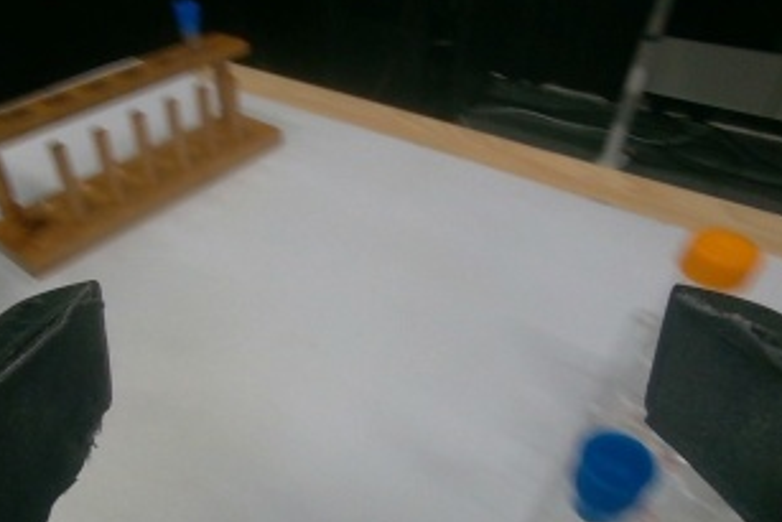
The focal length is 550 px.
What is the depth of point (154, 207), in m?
0.410
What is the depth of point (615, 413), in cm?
27.1
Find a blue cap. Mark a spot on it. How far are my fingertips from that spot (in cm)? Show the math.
Where the fingertips would meet: pixel (363, 314), depth: about 11.2 cm
Blue cap: pixel (615, 469), depth: about 12.1 cm
Ahead = object depth - fingertip depth = 12.1 - 11.2 = 0.9 cm
Right of the fingertips: about 5.6 cm
Down from the fingertips: about 3.5 cm
Total distance = sqrt(ahead^2 + right^2 + down^2) = sqrt(0.9^2 + 5.6^2 + 3.5^2) = 6.7 cm
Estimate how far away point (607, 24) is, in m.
1.895
